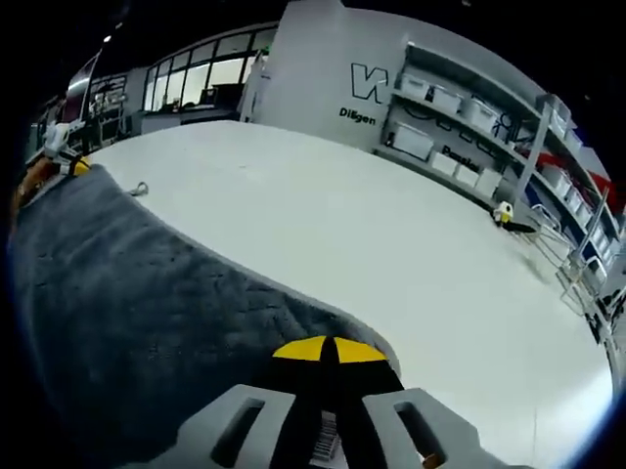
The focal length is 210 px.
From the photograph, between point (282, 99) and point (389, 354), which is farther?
point (282, 99)

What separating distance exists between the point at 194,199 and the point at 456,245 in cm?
39.1

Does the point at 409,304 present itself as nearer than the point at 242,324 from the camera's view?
No

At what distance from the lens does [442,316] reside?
163 mm

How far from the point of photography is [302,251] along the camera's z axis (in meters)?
0.191

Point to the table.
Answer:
(391, 254)

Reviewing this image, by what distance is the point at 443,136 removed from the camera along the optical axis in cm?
185.5

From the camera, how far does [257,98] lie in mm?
2021

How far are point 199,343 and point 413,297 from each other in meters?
0.176

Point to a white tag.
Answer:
(326, 437)

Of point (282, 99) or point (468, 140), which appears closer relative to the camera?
point (468, 140)

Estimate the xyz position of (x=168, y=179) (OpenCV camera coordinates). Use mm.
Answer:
(-244, -101, 245)

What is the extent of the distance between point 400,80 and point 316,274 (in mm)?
2540

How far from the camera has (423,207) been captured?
1.304 ft

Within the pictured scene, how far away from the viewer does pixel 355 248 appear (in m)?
0.215

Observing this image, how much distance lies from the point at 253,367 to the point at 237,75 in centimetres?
435.0

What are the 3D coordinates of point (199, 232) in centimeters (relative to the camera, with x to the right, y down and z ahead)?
(-12.1, -1.1, 17.4)

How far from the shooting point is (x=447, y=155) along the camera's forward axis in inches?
76.77

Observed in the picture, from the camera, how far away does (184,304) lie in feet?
0.374
